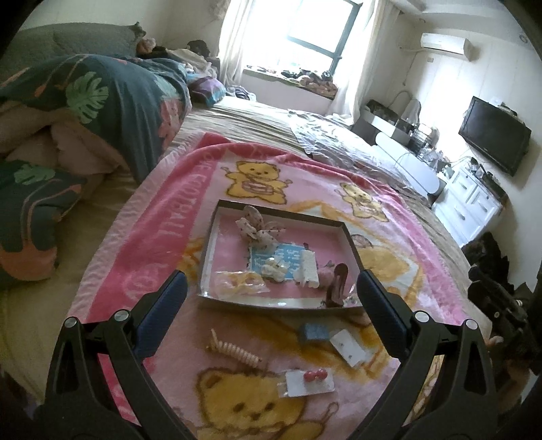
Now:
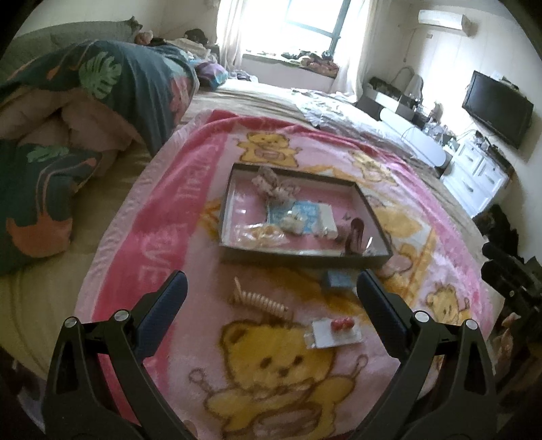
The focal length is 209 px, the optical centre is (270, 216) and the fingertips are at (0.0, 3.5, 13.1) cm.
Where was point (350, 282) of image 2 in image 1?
[327, 334]
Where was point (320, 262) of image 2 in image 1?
[298, 312]
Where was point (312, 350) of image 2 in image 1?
[284, 398]
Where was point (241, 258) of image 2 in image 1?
[219, 306]
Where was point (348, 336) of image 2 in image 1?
[320, 386]
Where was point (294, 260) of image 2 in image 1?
[273, 311]
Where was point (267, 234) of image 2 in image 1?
[247, 282]
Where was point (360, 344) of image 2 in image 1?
[332, 393]
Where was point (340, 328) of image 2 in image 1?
[313, 379]
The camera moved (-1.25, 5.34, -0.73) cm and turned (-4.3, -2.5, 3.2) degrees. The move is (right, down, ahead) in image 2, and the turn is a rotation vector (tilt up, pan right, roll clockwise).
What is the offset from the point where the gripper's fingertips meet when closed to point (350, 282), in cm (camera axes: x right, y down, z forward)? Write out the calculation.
Match in image 1: (327, 334)
Lens distortion: too large to triangulate
Depth by eye ≈ 28.5 cm
Right of the camera ≈ 12.0 cm
Down from the camera ≈ 10.0 cm
Offset = (right, down, depth) − fingertips = (12.0, 10.0, 28.5) − (0.0, 3.5, 13.1) = (12.0, 6.5, 15.4) cm
Between the fingers? no
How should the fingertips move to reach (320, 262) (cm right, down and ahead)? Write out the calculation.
Match in image 1: (298, 312)
Lens distortion: too large to triangulate
Depth by eye ≈ 30.8 cm
Right of the camera ≈ 7.6 cm
Down from the camera ≈ 7.1 cm
Offset = (right, down, depth) − fingertips = (7.6, 7.1, 30.8) − (0.0, 3.5, 13.1) = (7.6, 3.6, 17.7) cm
Between the fingers? no
